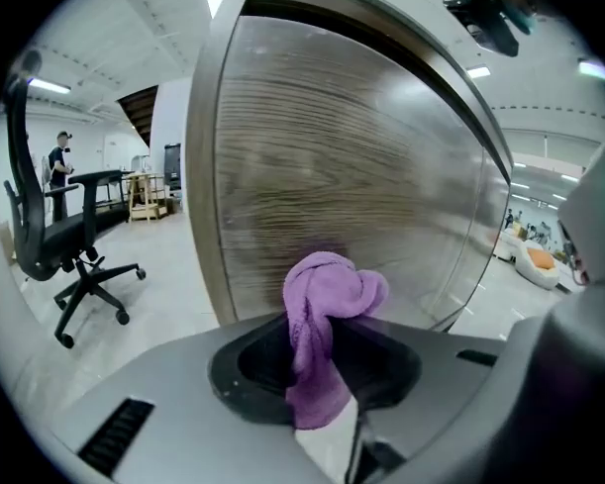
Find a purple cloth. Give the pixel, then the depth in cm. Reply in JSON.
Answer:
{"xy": [329, 294], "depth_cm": 8.6}

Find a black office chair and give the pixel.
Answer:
(60, 245)

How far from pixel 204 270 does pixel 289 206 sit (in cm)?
7.9

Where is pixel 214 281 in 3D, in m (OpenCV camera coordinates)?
(-0.069, 0.031, 0.106)

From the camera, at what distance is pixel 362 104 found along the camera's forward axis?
8.0cm

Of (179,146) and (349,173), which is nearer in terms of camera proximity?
(349,173)

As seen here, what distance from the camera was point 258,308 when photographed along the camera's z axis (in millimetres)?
128

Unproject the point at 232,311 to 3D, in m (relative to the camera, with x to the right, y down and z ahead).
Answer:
(-0.063, 0.062, 0.120)

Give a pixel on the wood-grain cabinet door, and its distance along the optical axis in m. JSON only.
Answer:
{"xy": [334, 155], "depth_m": 0.091}

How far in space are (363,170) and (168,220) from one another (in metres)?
2.731

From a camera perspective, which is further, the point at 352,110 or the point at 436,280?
the point at 436,280

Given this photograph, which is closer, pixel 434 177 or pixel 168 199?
pixel 434 177

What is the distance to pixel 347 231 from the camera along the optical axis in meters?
0.117

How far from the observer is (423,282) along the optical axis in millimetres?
159

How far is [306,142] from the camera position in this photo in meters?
0.084

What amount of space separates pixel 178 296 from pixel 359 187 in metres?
0.941

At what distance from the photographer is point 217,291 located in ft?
0.359

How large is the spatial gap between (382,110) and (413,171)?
0.202ft

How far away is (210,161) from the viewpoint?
0.245 feet

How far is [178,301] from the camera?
0.612 m
